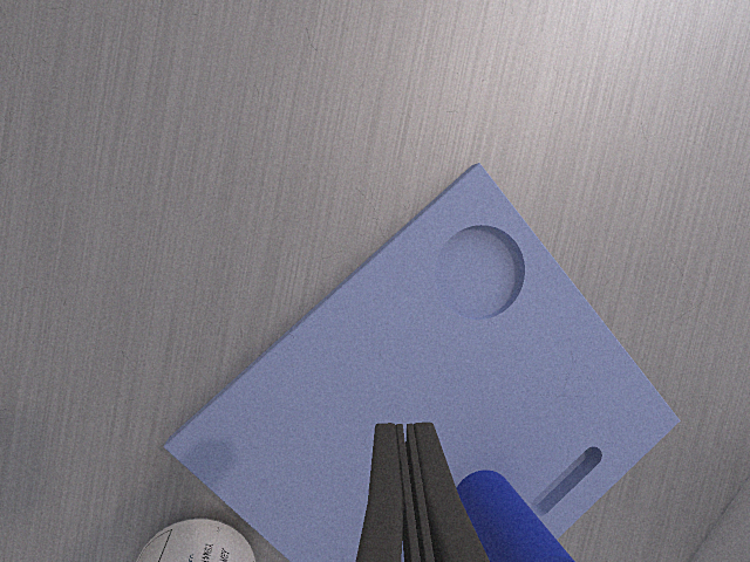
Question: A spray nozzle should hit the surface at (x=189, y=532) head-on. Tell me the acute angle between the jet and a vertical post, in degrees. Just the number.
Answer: 90

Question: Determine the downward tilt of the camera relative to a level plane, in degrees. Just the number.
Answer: 78

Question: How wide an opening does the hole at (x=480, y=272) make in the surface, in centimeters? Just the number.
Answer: 4

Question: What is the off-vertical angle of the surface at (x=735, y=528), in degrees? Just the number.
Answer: 0

